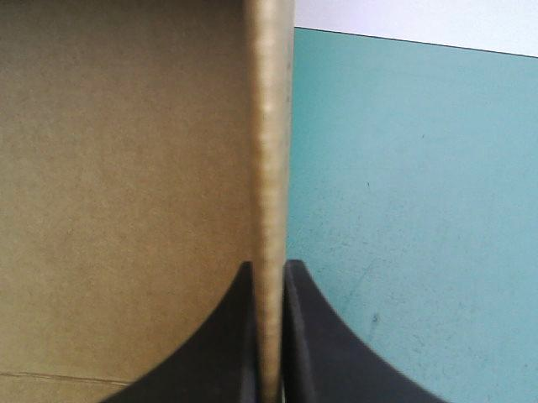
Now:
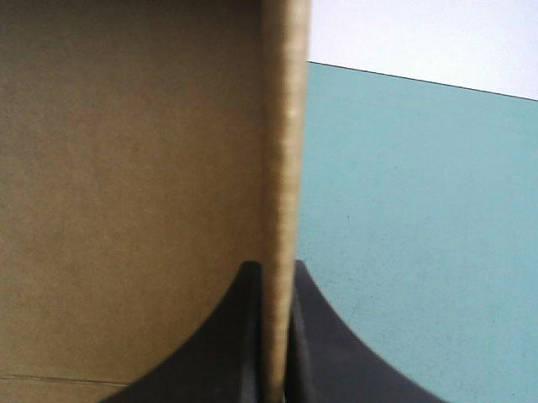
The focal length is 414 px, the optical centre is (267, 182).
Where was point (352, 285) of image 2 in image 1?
[366, 248]
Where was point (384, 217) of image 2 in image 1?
[405, 185]
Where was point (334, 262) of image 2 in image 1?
[350, 226]
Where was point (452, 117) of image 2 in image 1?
[491, 83]
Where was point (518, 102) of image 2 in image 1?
out of view
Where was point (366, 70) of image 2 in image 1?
[401, 38]
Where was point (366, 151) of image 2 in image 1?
[393, 120]
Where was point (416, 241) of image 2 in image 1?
[437, 208]
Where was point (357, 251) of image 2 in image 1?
[374, 216]
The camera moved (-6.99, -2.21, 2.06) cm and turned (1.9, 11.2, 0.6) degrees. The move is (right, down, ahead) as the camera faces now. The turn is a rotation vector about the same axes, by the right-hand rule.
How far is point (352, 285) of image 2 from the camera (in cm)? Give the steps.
In image 1: (366, 248)
Lens distortion: small
Corrected for the turn = (366, 248) rotated by (-1.9, -11.2, -0.6) degrees = (284, 260)
Shift in x = 284 − 352 = -68 px
Pixels from centre = 284 − 267 = 17 px
Depth = (focal length × move right − pixels from centre × move ahead) ÷ shift = (414 × (-6.99) − 17 × 2.06) ÷ (-68) = (-2893.86 − 35.02) ÷ (-68) = -2928.88 ÷ (-68) = 43.1 cm
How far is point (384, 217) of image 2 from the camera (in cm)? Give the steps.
In image 1: (405, 185)
Lens distortion: small
Corrected for the turn = (405, 185) rotated by (-1.9, -11.2, -0.6) degrees = (320, 197)
Shift in x = 320 − 384 = -64 px
Pixels from centre = 320 − 267 = 53 px
Depth = (focal length × move right − pixels from centre × move ahead) ÷ shift = (414 × (-6.99) − 53 × 2.06) ÷ (-64) = (-2893.86 − 109.18) ÷ (-64) = -3003.04 ÷ (-64) = 46.9 cm
